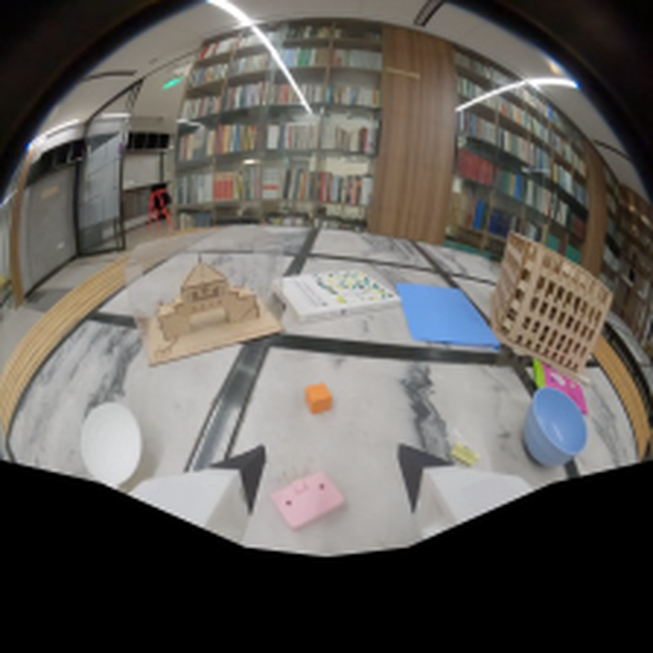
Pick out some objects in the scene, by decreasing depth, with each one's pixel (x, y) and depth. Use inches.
white book: [272, 179]; 75.5 in
white book: [345, 292]; 25.1 in
blue folder: [432, 313]; 24.4 in
wooden castle model: [208, 313]; 17.5 in
orange cube: [319, 395]; 13.2 in
pink packet: [307, 499]; 8.4 in

